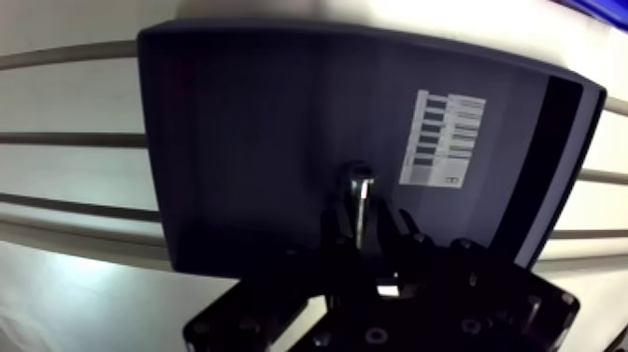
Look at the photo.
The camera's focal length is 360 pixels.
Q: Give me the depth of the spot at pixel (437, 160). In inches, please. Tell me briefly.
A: 6.7 in.
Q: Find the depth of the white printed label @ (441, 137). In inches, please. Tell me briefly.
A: Close to 6.5 in.
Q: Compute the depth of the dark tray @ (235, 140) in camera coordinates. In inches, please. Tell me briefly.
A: 6.7 in, roughly.
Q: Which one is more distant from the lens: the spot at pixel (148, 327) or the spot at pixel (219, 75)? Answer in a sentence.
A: My answer is the spot at pixel (148, 327).
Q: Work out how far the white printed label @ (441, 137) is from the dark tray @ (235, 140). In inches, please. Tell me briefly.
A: Best guess: 3.9 in.
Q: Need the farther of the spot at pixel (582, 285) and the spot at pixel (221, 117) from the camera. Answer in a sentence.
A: The spot at pixel (582, 285) is the more distant one.
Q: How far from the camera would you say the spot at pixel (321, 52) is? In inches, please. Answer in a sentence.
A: The camera is 5.8 in from the spot at pixel (321, 52).
